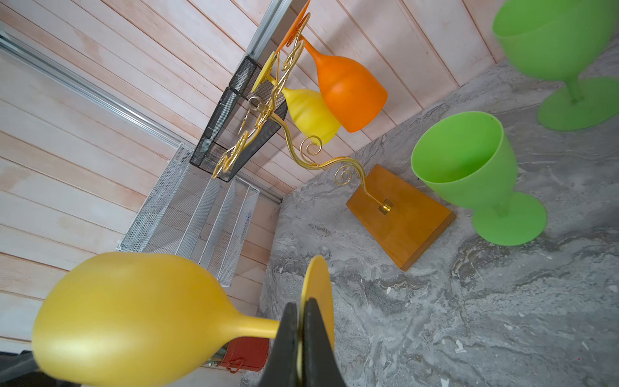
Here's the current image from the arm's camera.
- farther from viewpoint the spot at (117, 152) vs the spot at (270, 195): the spot at (270, 195)
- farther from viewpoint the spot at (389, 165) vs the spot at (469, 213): the spot at (389, 165)
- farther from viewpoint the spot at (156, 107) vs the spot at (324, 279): the spot at (156, 107)
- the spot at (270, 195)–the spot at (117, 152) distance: 21.2in
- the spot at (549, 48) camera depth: 8.5in
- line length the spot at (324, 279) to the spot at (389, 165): 18.5in
